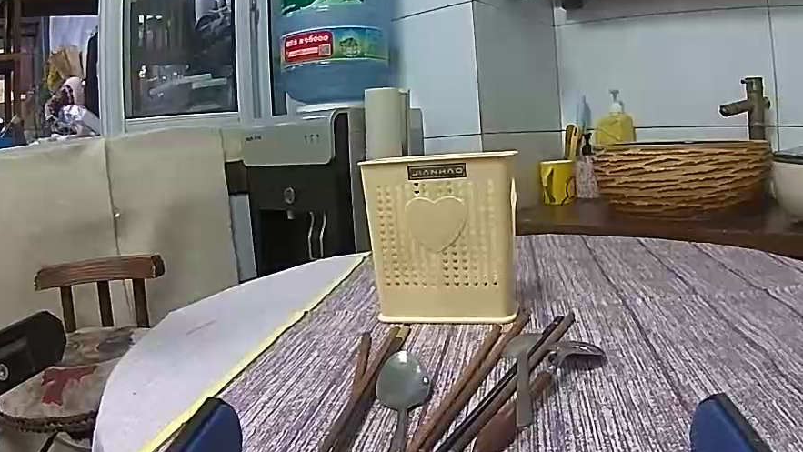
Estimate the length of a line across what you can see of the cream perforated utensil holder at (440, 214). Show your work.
Physical span: about 13.1 cm
Edges: (371, 237), (514, 236)
Span in the image = sqrt((514 - 371)^2 + (237 - 236)^2) = 143 px
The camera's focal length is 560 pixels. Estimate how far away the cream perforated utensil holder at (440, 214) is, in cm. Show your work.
Depth = focal length * physical span / span in the image = 560 * 13.1 / 143 = 51.3 cm
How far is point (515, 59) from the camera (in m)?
1.280
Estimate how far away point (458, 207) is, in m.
0.493
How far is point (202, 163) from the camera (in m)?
1.157
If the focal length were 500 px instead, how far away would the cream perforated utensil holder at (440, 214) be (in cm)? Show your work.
Depth = focal length * physical span / span in the image = 500 * 13.1 / 143 = 45.8 cm
